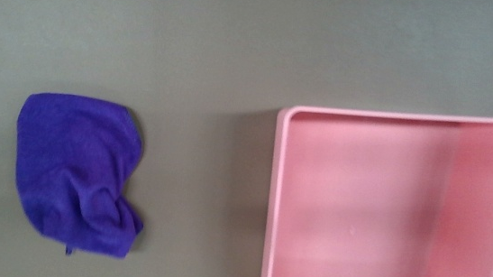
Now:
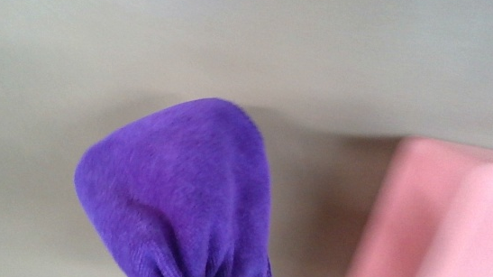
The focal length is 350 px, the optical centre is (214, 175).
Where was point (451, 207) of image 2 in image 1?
[325, 157]
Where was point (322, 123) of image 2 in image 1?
[217, 107]
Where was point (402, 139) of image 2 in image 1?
[279, 112]
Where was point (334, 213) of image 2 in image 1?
[242, 172]
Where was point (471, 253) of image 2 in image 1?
[351, 191]
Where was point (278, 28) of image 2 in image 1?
[174, 49]
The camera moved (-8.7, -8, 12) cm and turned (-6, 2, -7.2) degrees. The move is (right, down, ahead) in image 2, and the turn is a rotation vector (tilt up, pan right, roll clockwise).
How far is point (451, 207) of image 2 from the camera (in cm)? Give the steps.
Same point in image 1: (325, 157)
Lens distortion: small
With the camera's turn undone = (325, 157) rotated by (6, -2, 7.2) degrees = (316, 134)
Shift in x = 316 - 451 = -135 px
Pixels from centre = 316 - 214 = 102 px
Depth = (focal length * move right - pixels from centre * move ahead) / shift = (350 * (-8.7) - 102 * 12) / (-135) = (-3045 - 1224) / (-135) = -4269 / (-135) = 31.6 cm
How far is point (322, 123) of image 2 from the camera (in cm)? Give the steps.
Same point in image 1: (217, 107)
Lens distortion: small
With the camera's turn undone = (217, 107) rotated by (6, -2, 7.2) degrees = (216, 68)
Shift in x = 216 - 322 = -106 px
Pixels from centre = 216 - 214 = 2 px
Depth = (focal length * move right - pixels from centre * move ahead) / shift = (350 * (-8.7) - 2 * 12) / (-106) = (-3045 - 24) / (-106) = -3069 / (-106) = 29.0 cm
